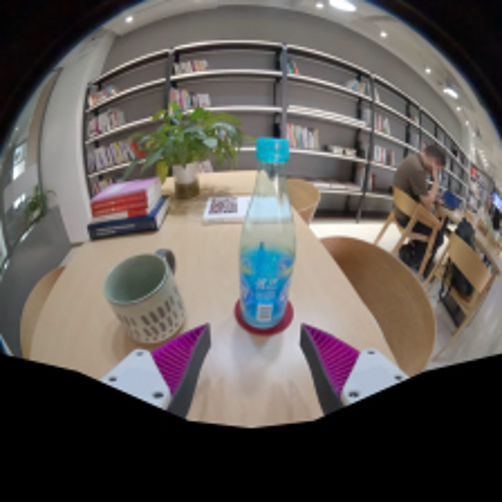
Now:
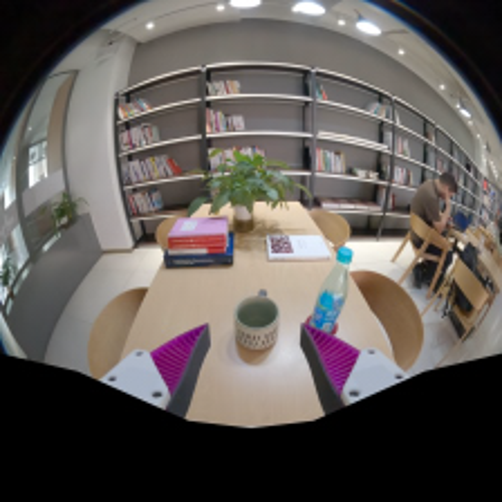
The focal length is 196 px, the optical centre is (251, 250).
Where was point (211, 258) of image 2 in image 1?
[132, 223]
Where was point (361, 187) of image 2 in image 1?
[338, 165]
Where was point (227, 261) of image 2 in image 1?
[150, 225]
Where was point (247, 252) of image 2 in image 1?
[181, 216]
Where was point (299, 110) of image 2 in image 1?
[270, 87]
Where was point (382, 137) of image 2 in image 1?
[360, 115]
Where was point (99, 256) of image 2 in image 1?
[68, 250]
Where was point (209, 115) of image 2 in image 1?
[173, 94]
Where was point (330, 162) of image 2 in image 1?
[302, 138]
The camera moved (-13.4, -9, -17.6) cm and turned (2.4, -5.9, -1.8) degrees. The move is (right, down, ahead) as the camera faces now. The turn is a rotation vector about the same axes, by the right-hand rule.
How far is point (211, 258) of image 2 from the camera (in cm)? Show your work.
Same point in image 1: (132, 223)
Lens distortion: too large to triangulate
Depth by eye: about 66.6 cm
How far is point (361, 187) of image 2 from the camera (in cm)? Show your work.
Same point in image 1: (338, 165)
Lens distortion: too large to triangulate
Depth by eye: about 224.6 cm
